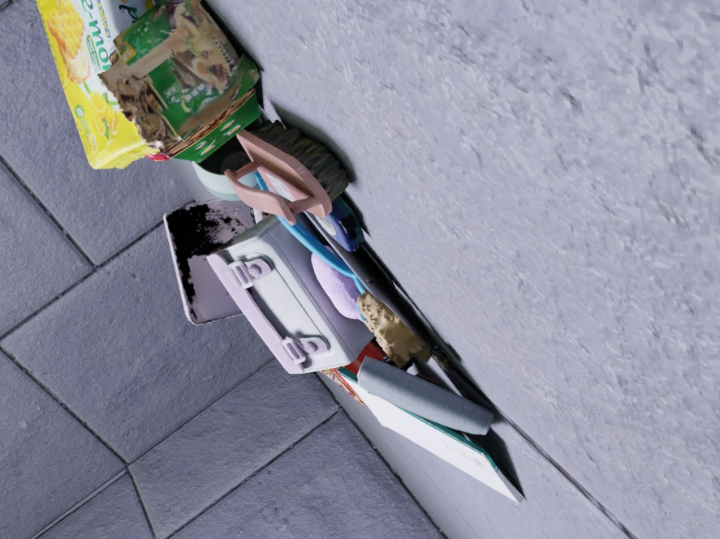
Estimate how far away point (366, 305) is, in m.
0.727
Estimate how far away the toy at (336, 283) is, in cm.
85.9
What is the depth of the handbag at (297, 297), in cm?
94.1
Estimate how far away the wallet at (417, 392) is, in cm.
73.3
